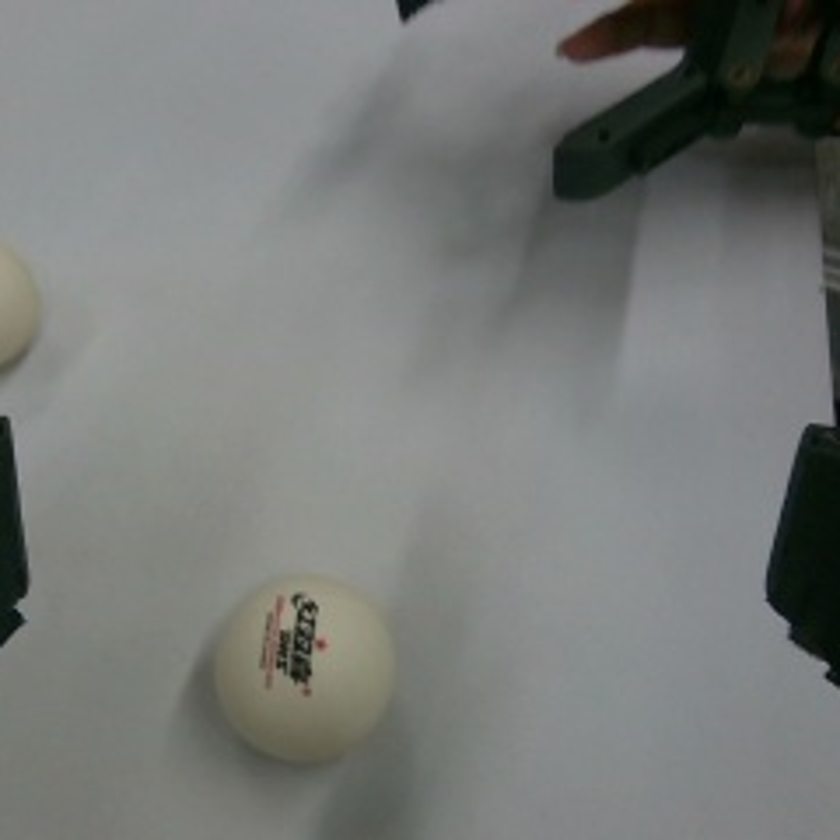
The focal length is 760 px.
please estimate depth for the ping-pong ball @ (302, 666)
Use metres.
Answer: Close to 0.149 metres.
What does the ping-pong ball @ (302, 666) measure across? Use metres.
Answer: 0.037 metres or so.
